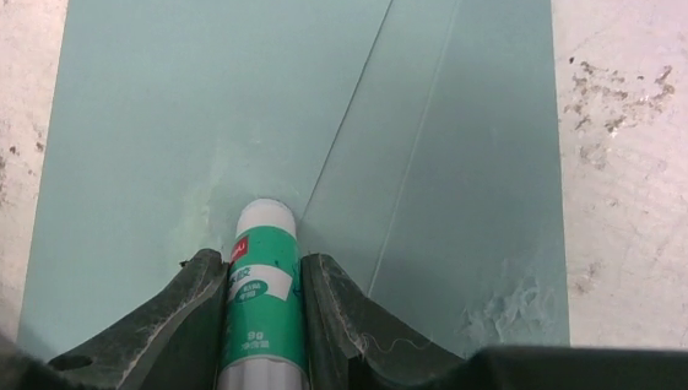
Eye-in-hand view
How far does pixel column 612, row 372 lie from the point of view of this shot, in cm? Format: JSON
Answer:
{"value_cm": 3.5}
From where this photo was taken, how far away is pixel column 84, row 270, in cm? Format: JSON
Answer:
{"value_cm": 16.7}
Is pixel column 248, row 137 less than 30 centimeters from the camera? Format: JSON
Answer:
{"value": true}
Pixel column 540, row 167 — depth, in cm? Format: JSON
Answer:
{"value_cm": 16.2}
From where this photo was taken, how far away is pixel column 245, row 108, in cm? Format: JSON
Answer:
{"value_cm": 15.9}
